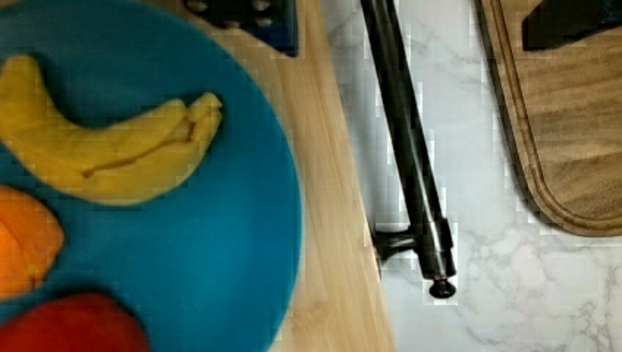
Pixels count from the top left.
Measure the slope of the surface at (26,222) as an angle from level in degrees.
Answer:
88
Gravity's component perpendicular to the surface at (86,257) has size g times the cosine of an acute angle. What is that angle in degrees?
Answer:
3
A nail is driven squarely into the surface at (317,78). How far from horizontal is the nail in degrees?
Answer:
88
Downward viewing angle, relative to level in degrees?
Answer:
85
